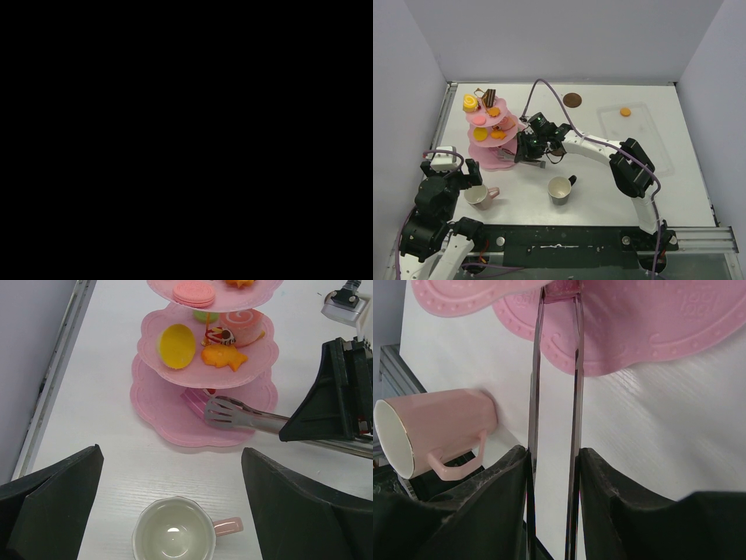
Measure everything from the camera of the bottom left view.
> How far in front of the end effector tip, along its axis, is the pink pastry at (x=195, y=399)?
0.224 meters ahead.
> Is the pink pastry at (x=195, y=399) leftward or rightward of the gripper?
The pink pastry at (x=195, y=399)? right.
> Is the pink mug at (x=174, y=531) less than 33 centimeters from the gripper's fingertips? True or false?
true
